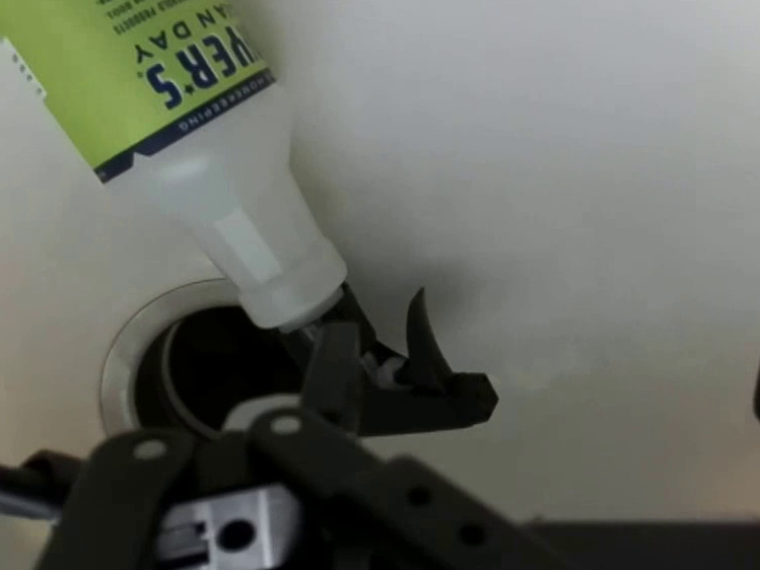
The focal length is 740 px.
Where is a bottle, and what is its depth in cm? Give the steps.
Location: (107, 12)
Opposite edges: (76, 146), (244, 31)
Size in the image = √((244 − 76)² + (146 − 31)²) = 204 px
Real size ≈ 6.3 cm
Depth = focal length × real size / size in the image = 740 × 6.3 / 204 = 22.9 cm
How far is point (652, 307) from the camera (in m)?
0.324
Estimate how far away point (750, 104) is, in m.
0.298
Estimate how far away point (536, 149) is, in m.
0.299
